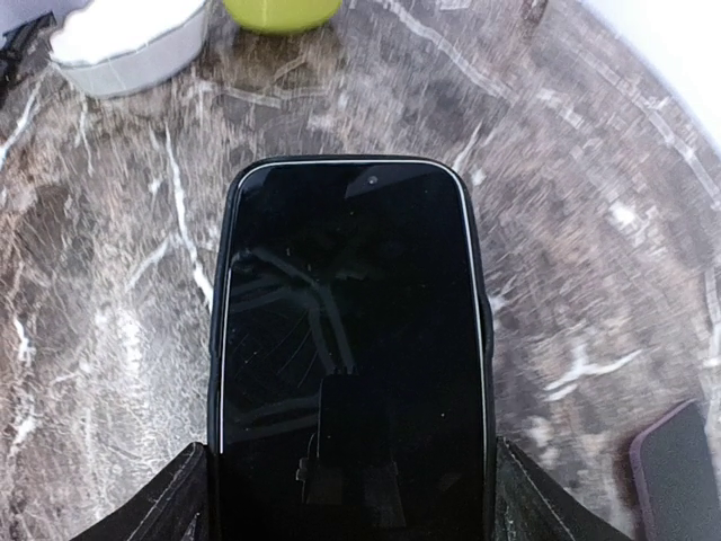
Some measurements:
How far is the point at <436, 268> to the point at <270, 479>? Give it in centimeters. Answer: It's about 7.0 centimeters.
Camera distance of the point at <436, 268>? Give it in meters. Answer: It's 0.103 meters away.
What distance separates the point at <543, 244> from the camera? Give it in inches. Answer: About 7.9 inches.
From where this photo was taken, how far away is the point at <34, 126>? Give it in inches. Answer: That's 8.6 inches.
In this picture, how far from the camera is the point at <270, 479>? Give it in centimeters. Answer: The camera is 8.4 centimeters from the point at <270, 479>.
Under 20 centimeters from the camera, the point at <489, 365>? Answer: Yes.
